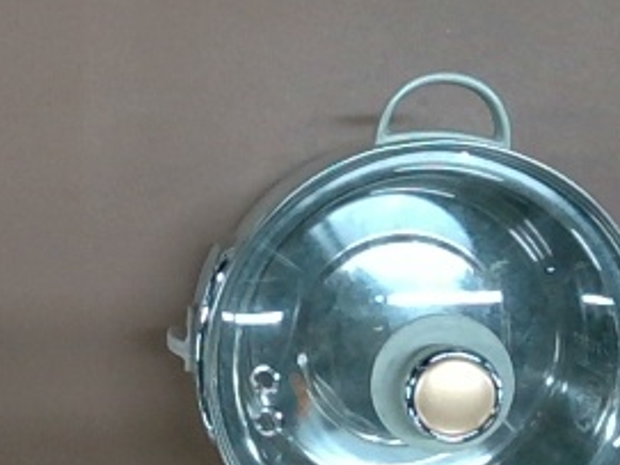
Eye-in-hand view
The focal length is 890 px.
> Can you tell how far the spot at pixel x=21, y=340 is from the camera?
23.1 in
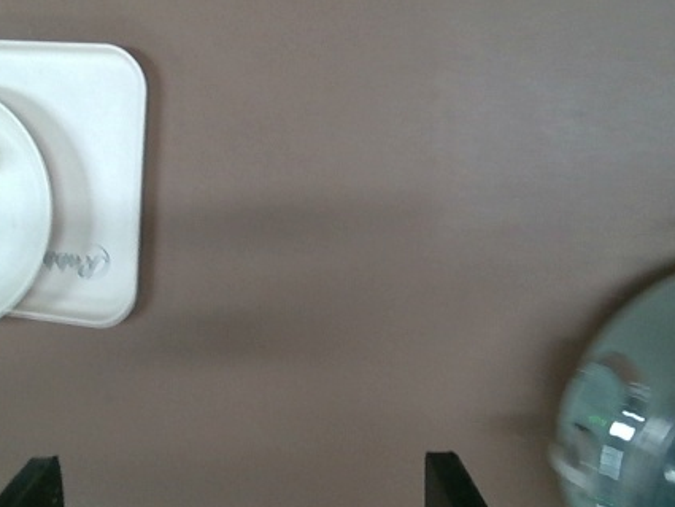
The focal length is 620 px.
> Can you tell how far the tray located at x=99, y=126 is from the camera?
18.5 in
